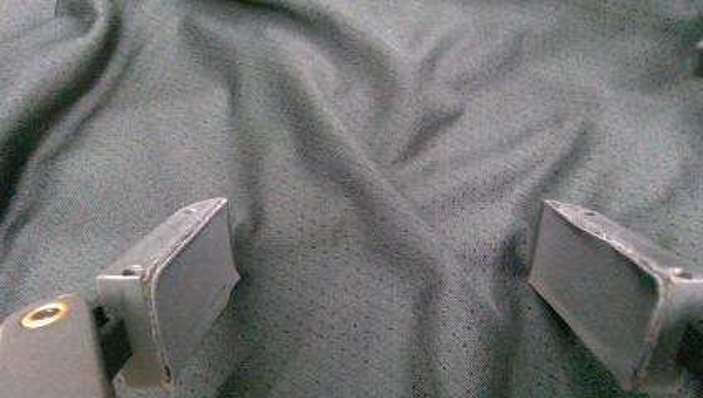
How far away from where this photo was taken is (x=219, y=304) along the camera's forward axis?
0.085 metres

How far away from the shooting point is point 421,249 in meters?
0.105

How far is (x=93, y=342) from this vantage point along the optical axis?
51 mm

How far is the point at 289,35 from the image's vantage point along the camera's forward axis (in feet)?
0.454

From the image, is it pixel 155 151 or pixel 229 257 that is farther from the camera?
pixel 155 151

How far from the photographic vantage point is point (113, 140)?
0.391 ft

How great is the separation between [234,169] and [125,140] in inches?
1.56

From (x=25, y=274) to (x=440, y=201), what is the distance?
122 millimetres

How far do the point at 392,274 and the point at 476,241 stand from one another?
27 millimetres

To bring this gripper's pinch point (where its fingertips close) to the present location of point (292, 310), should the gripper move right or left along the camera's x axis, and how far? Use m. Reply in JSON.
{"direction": "left", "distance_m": 0.026}

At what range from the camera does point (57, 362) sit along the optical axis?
4.8 centimetres

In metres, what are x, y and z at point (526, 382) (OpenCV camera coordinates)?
(0.045, 0.047, 0.092)

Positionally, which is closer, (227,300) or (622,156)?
(227,300)

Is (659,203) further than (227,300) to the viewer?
Yes

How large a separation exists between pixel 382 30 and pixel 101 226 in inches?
4.68

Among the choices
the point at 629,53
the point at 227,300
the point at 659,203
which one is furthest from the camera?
the point at 629,53

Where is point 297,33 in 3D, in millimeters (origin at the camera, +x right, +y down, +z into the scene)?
(-21, -64, 139)

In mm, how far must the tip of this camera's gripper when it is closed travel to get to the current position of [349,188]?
15

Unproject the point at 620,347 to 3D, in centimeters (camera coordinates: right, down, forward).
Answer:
(4.8, 2.6, 6.4)

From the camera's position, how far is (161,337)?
6.2 centimetres

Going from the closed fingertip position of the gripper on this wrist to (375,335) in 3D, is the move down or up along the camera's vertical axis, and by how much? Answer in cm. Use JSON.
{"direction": "down", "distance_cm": 2.9}

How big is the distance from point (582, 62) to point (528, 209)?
0.069 meters

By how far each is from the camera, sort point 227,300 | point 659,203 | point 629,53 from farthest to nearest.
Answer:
point 629,53
point 659,203
point 227,300

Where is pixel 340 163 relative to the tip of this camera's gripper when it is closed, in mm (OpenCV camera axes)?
(-13, -19, 3)

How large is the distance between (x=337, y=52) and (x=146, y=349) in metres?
0.114

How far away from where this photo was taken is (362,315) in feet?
0.322

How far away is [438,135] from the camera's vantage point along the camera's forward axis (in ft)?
0.395
